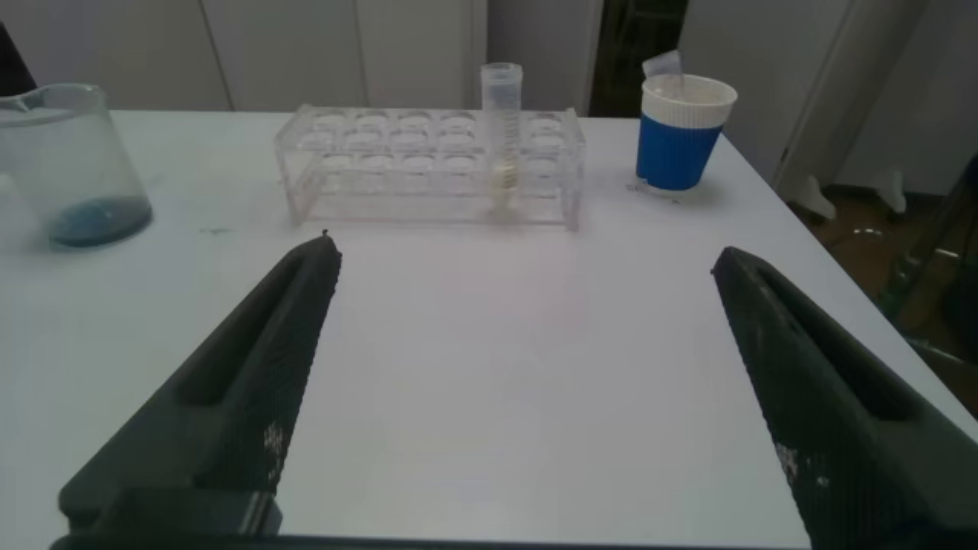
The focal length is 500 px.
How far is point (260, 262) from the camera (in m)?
0.378
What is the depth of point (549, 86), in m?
1.223
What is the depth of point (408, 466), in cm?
25.0
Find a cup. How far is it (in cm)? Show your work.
Location: (688, 101)
Edges: (680, 193), (691, 76)
Apparent size = √((691 − 680)² + (193 − 76)²) = 118 px
Actual size ≈ 10.2 cm
Distance from the camera = focal length × actual size ÷ apparent size = 500 × 10.2 ÷ 118 = 43.2 cm
